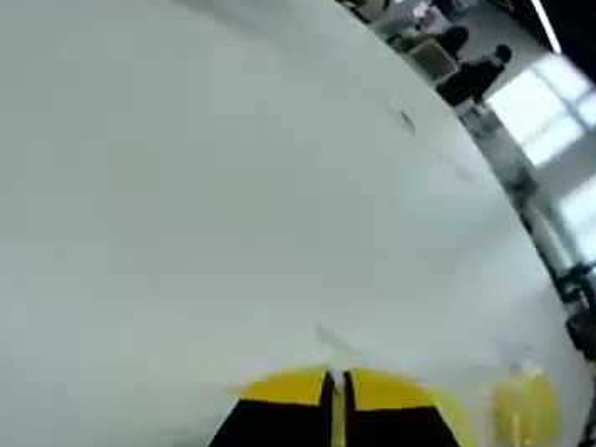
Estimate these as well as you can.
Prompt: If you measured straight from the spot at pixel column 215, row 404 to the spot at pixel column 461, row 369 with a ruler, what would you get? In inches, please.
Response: Around 8.3in.

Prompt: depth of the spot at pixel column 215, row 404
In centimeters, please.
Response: Around 12.0cm.

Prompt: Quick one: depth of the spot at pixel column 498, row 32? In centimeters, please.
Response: Around 451.5cm.

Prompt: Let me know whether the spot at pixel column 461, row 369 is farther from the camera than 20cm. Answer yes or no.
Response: Yes.

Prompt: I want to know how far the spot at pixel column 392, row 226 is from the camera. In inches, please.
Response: Around 11.7in.

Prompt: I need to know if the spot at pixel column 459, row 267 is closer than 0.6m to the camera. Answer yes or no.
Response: Yes.

